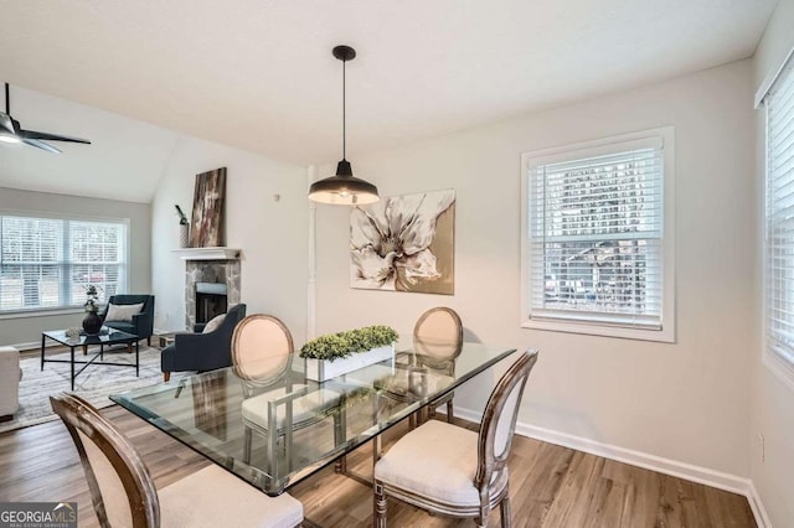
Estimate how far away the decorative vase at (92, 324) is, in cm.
450.4
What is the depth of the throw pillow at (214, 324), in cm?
424.6
